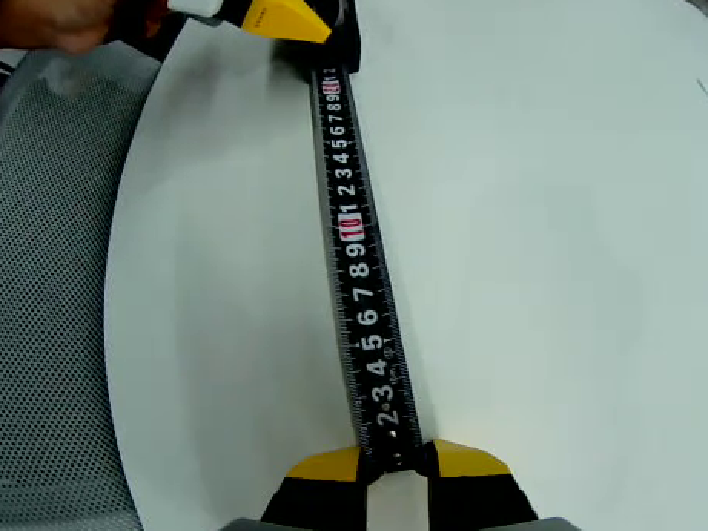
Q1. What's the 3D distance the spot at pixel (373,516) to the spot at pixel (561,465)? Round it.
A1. 9 cm

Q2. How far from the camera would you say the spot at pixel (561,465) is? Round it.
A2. 10 cm

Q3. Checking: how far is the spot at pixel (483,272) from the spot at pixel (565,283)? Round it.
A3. 4 cm

